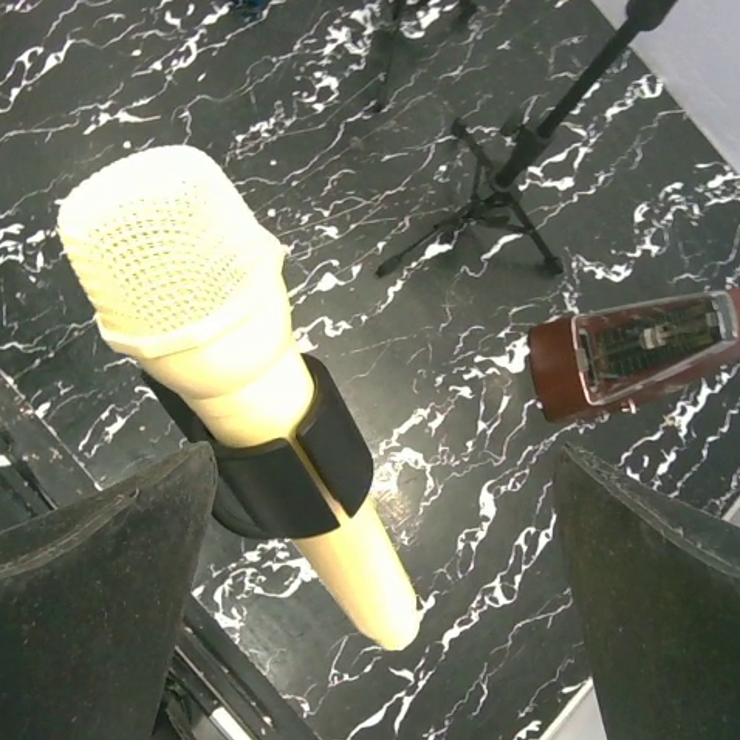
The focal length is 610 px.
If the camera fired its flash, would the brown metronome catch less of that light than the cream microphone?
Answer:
yes
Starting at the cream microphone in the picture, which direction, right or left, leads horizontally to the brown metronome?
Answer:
right
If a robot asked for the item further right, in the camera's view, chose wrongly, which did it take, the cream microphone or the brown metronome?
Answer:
the cream microphone
